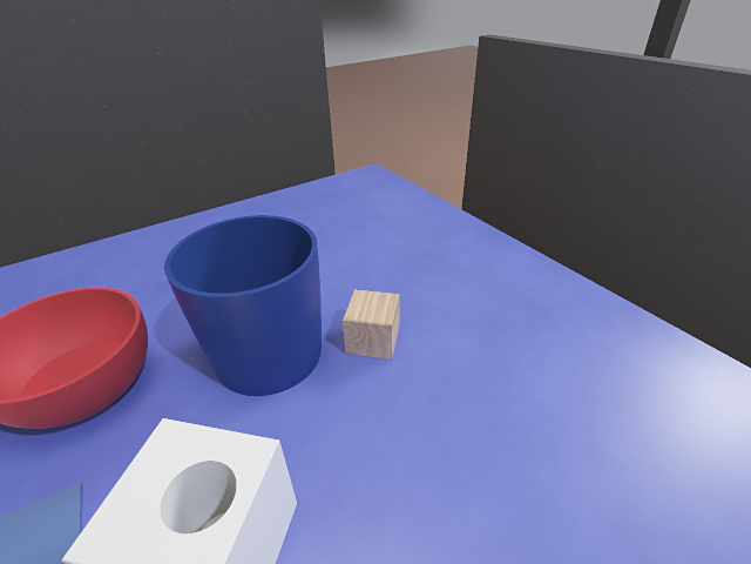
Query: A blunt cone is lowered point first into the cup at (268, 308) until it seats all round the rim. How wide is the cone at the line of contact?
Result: ~81 millimetres
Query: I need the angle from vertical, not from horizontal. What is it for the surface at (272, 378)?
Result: ~6 deg
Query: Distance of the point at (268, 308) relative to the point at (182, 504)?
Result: ~97 millimetres
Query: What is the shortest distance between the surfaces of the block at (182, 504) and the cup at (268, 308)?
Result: ~53 millimetres
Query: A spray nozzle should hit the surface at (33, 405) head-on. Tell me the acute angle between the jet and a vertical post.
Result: ~88 deg
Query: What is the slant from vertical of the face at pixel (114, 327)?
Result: ~29 deg
